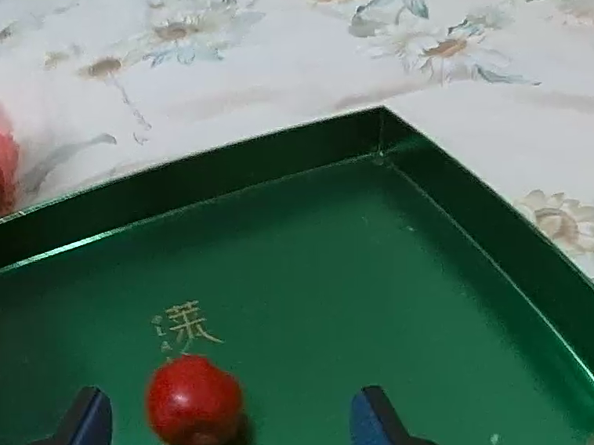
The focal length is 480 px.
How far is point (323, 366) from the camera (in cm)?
18.6
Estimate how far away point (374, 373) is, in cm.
17.9
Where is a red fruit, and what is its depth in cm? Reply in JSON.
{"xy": [196, 404], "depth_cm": 15.0}
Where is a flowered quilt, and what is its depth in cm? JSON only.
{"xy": [480, 19], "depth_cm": 38.2}
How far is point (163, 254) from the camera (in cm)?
24.9
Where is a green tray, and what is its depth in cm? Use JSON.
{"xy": [519, 246], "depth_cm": 18.5}
